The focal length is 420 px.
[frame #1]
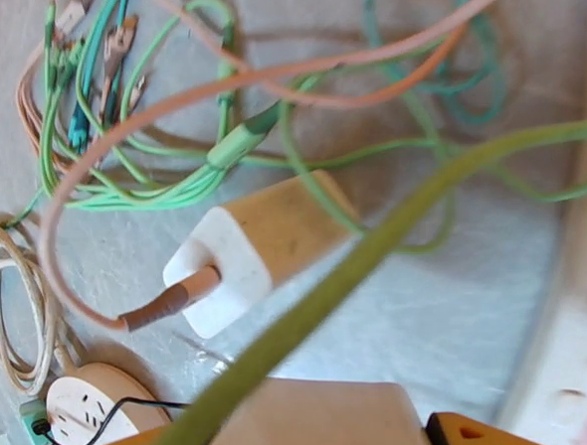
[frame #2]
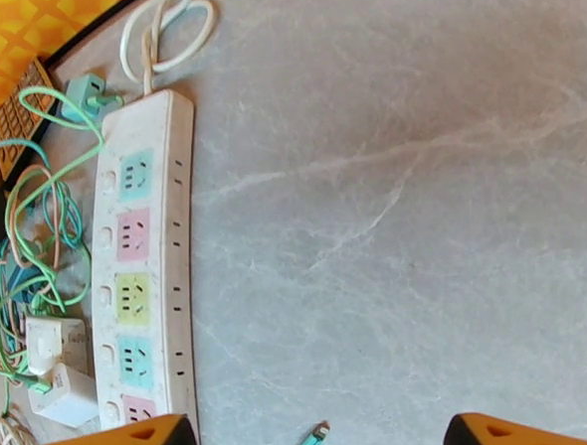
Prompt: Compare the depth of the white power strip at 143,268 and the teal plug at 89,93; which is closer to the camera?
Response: The white power strip.

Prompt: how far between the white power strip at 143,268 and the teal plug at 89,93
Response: 194 mm.

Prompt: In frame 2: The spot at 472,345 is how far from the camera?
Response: 199 mm.

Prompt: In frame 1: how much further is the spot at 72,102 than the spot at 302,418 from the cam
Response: 148 mm.

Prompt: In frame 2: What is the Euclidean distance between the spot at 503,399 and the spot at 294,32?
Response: 271 mm.

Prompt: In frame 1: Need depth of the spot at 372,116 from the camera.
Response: 178 mm.

